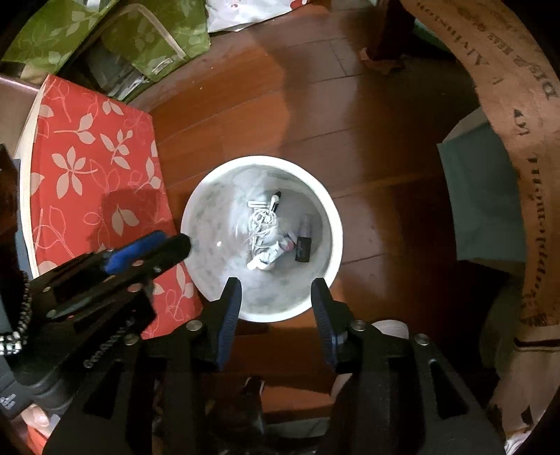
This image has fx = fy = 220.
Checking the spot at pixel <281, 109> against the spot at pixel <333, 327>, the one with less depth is the spot at pixel <333, 327>.
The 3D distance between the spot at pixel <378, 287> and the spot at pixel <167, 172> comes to 51.6cm.
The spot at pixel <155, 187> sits 41.3cm from the camera.
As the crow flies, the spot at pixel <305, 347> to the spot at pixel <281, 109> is 49.7cm.
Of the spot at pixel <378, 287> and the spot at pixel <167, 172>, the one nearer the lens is the spot at pixel <378, 287>.
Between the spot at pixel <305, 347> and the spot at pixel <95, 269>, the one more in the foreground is the spot at pixel <95, 269>.
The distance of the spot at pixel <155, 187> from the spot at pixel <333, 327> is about 45.8cm.
